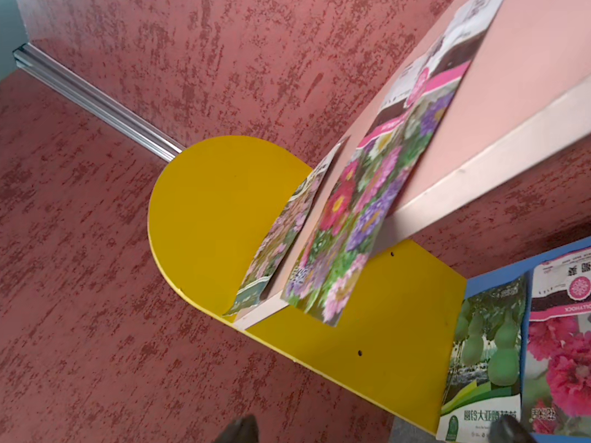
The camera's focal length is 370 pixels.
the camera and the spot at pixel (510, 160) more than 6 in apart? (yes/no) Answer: No.
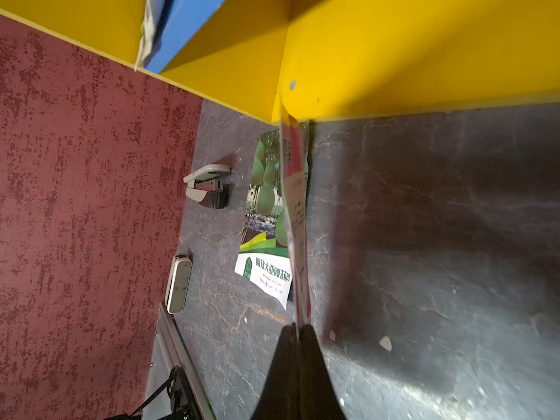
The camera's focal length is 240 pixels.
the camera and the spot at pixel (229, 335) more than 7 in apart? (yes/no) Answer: Yes.
